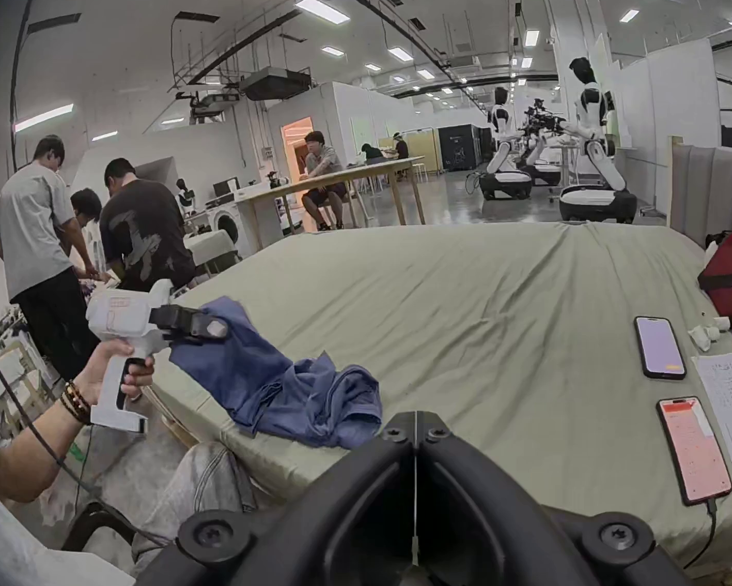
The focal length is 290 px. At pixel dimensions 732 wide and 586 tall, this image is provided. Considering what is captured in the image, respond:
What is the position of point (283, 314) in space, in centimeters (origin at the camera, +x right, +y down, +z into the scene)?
(-21.9, 5.7, 76.4)

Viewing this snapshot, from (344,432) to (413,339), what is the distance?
0.232 metres

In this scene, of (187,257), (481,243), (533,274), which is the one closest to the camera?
(533,274)

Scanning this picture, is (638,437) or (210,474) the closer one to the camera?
(638,437)

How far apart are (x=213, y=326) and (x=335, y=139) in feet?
24.877

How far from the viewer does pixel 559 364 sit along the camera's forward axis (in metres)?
0.377

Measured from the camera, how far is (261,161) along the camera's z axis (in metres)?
7.506

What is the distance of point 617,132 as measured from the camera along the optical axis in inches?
81.78

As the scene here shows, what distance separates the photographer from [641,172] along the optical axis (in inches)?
81.92

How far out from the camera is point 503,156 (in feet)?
10.801

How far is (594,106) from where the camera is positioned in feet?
4.833

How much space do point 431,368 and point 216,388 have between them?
1.106 feet

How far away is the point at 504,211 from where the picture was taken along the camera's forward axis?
3043 millimetres

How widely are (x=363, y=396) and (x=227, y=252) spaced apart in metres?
2.286

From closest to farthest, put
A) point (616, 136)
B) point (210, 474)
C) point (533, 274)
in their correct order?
point (210, 474), point (533, 274), point (616, 136)

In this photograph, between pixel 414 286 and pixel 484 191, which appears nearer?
pixel 414 286

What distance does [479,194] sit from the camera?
4212 millimetres

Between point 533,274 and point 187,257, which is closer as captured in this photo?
point 533,274

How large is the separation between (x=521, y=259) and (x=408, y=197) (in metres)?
4.823

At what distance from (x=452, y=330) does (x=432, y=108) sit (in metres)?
8.772

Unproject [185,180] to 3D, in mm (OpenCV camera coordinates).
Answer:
(-4669, -2754, 6267)

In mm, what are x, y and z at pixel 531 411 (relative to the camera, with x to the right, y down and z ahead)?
(215, 160, 326)

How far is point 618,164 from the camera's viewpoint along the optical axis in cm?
252.8
